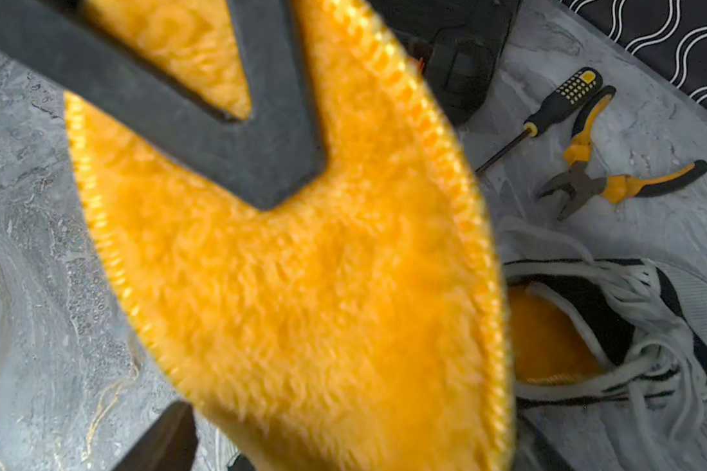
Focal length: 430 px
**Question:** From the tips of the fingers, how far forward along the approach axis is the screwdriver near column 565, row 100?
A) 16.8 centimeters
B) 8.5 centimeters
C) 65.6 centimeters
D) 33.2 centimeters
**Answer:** D

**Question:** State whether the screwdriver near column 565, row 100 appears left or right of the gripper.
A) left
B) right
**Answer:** B

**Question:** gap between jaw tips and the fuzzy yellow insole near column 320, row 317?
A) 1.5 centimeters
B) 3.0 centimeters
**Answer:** B

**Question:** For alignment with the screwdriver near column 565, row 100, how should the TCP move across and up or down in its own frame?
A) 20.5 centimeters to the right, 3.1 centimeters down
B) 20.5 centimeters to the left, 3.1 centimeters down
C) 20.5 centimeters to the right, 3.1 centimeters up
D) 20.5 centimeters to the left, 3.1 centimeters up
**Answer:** A

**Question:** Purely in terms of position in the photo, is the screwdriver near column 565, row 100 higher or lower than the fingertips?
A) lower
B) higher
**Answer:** B

